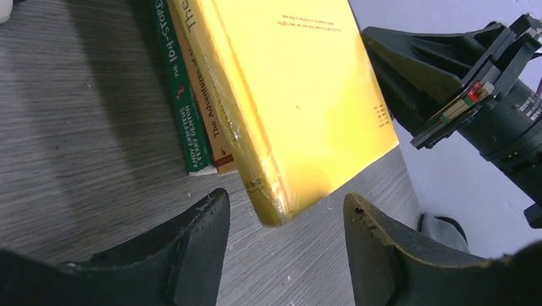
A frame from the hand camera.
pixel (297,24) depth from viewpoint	16.3 centimeters
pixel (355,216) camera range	11.8 centimeters
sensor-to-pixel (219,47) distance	12.5 centimeters
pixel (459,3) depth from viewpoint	47.8 centimeters
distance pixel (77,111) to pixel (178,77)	6.2 centimeters
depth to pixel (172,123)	21.4 centimeters
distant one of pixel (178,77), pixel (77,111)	pixel (178,77)
